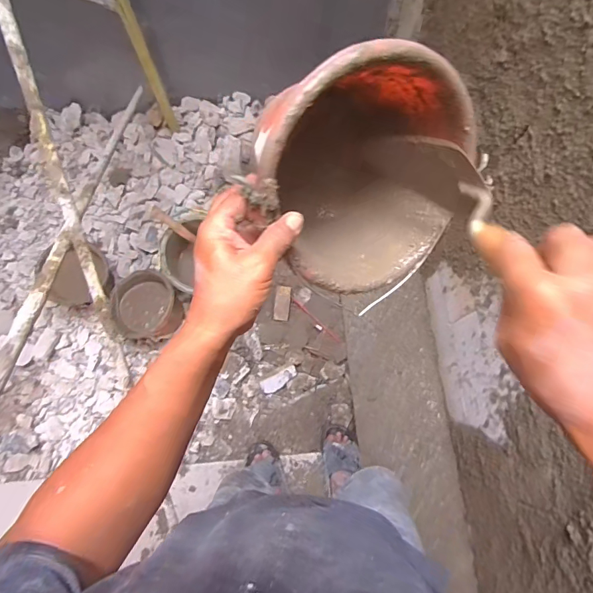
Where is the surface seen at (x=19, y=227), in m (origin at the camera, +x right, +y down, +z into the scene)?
(-1.108, -0.274, 1.641)

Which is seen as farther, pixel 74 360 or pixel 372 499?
pixel 74 360

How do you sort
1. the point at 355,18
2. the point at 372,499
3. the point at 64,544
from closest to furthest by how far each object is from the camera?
1. the point at 64,544
2. the point at 372,499
3. the point at 355,18

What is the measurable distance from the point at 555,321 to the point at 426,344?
1.29m

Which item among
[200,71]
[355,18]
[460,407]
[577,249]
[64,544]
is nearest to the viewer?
[577,249]

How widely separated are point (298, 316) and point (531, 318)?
1335 millimetres

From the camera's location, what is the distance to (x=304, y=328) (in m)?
1.58

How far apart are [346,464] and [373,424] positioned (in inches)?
6.73

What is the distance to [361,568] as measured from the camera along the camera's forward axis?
0.34 meters

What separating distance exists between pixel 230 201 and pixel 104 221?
1536mm

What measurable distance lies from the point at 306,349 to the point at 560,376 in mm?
1335

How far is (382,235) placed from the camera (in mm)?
518

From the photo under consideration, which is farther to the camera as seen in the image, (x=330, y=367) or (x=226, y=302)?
(x=330, y=367)

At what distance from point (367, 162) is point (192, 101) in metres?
1.53

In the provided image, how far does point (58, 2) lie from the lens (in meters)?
1.50

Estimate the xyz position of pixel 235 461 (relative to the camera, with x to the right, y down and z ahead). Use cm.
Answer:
(-20.9, 56.6, 139.1)

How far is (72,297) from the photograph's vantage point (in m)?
1.42

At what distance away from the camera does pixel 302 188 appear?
1.834 ft

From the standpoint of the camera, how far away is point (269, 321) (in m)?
1.58

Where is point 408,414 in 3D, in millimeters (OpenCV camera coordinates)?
(397, 418, 1426)

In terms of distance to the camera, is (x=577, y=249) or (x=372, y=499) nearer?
(x=577, y=249)

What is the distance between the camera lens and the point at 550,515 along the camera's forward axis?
863 millimetres

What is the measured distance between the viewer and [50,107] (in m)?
1.72
